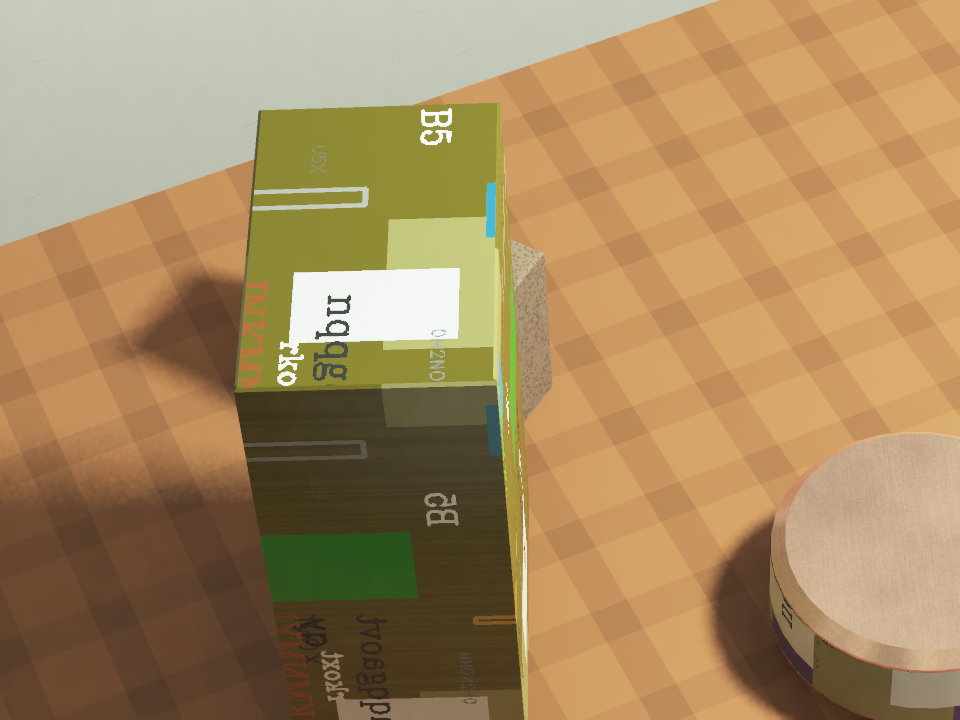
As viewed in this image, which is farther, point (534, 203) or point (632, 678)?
point (534, 203)

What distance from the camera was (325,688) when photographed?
0.837 meters

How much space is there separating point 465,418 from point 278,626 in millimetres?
100

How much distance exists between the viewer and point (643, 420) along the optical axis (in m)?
0.944

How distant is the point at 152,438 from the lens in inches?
37.44

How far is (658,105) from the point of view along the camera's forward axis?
1035 mm

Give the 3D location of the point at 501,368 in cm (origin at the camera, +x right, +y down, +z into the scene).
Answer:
(0.5, 0.2, 76.9)

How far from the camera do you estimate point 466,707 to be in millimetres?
842

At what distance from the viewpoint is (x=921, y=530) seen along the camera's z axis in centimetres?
86.6

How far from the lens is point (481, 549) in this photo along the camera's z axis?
78.9cm

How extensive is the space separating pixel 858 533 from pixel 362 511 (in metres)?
0.163

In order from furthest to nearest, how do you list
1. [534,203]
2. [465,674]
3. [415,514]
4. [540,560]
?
1. [534,203]
2. [540,560]
3. [465,674]
4. [415,514]

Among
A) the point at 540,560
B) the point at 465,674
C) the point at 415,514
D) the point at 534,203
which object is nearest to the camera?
the point at 415,514

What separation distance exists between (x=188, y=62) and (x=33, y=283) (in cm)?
34.0

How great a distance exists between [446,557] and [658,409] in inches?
6.74

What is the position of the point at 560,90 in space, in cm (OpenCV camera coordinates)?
(2.7, -9.1, 104.2)

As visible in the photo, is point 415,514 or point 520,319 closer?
point 415,514

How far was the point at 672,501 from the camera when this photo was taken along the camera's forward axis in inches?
36.33

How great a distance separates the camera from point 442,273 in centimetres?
76.4

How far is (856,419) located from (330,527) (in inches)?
8.67

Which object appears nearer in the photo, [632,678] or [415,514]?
[415,514]

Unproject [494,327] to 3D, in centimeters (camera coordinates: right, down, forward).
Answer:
(0.4, -0.8, 75.2)

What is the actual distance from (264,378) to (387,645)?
0.355 ft
